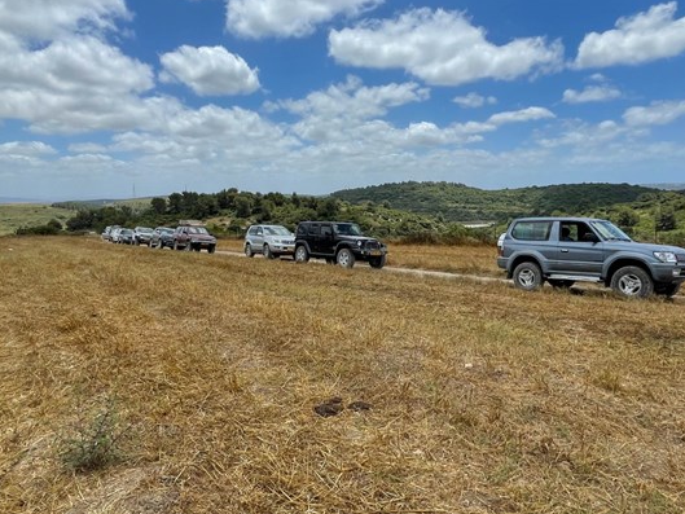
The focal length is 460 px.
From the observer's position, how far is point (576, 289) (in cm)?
1230

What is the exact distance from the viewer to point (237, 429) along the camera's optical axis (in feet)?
11.4

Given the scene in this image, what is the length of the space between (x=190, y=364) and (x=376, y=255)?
1359cm

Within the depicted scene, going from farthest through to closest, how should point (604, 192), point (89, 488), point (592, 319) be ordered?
point (604, 192), point (592, 319), point (89, 488)

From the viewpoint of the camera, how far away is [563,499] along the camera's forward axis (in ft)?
8.45

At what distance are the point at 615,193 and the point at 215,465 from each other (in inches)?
3064

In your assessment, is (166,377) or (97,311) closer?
(166,377)

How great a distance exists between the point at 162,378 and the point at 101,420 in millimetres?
1042

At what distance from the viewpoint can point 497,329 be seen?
22.1ft

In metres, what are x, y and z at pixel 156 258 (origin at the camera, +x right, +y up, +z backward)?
(-8.61, -0.06, -21.41)

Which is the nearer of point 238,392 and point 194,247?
point 238,392

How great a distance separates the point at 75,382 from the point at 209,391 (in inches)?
56.0

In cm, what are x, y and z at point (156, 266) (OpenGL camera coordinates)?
(-680, -33, -1692)

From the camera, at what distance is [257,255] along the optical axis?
25526 mm

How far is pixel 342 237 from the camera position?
18.8 meters

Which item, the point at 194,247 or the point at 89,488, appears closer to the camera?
the point at 89,488

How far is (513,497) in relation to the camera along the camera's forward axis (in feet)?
8.50

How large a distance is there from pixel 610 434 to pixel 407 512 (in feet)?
6.10

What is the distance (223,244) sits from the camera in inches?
1591

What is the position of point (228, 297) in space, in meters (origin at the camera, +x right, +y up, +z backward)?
(-2.30, -0.81, -9.36)

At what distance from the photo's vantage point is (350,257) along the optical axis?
1844 centimetres

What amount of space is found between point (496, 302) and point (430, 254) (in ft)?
48.1

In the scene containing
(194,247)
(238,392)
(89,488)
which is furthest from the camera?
(194,247)
